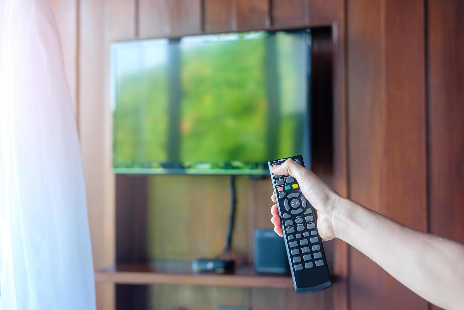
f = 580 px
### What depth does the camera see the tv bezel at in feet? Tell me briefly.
Somewhere near 8.7 ft.

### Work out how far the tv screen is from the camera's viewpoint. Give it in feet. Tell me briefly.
The tv screen sits about 8.7 ft away.

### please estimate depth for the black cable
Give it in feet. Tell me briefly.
I'd estimate 9.0 ft.

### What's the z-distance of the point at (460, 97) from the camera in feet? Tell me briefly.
The depth is 8.3 ft.

